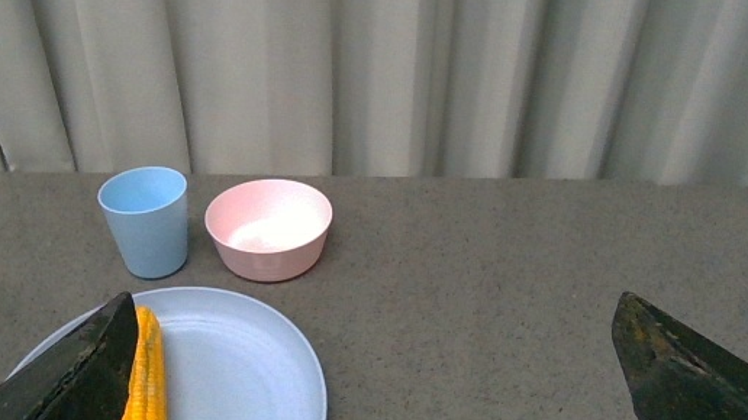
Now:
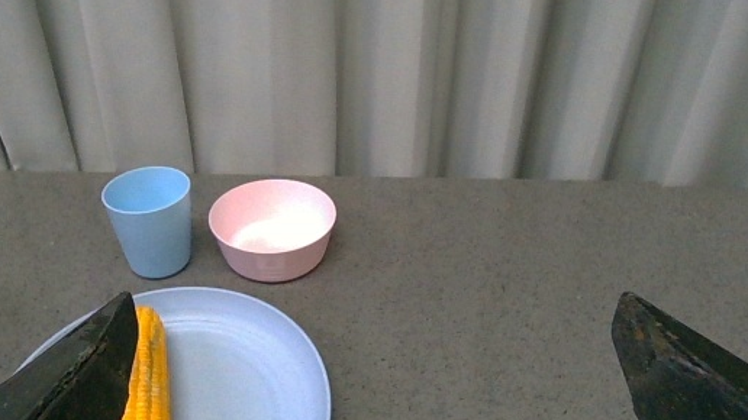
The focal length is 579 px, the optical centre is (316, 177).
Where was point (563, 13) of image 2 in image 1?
[558, 13]
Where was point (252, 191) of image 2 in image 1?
[249, 191]
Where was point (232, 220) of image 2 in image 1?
[229, 220]
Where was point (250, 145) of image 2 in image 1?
[246, 145]
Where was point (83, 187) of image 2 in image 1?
[80, 188]
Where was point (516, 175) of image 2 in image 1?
[512, 175]
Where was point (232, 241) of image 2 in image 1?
[229, 241]
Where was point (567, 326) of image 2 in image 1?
[563, 324]
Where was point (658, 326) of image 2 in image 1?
on the gripper
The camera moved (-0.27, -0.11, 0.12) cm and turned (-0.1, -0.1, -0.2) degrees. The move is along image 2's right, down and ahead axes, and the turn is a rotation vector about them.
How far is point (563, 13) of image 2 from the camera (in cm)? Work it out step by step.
Match in image 1: (558, 13)
Lens distortion: small
With the camera's turn undone = (558, 13) rotated by (0.1, 0.1, 0.2) degrees = (560, 13)
Parallax in x = 560 - 563 = -3 px, too small to triangulate
Depth: about 62.4 cm
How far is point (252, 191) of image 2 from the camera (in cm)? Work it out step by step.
Match in image 1: (249, 191)
Lens distortion: small
With the camera's turn undone = (249, 191) rotated by (0.1, 0.1, 0.2) degrees = (250, 190)
Parallax in x = 250 - 252 = -2 px, too small to triangulate
Depth: about 59.0 cm
